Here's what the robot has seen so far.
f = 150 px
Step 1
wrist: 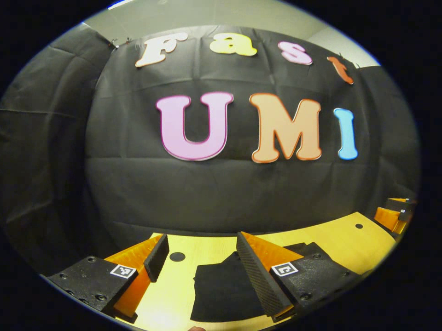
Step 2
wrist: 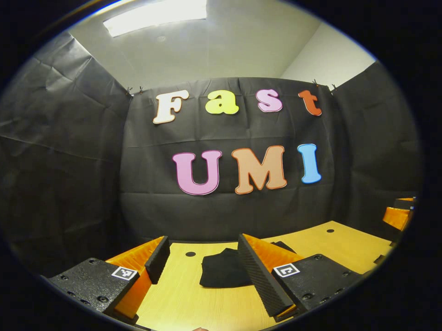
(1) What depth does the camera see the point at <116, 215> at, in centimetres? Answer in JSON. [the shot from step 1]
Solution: {"value_cm": 51.6}
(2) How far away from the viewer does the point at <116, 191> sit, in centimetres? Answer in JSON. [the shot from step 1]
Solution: {"value_cm": 50.7}
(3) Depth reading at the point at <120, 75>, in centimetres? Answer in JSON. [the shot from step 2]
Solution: {"value_cm": 146.3}
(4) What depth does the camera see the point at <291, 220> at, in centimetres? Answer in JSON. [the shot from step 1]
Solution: {"value_cm": 58.2}
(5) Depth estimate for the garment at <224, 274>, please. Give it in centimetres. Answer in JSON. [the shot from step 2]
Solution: {"value_cm": 39.3}
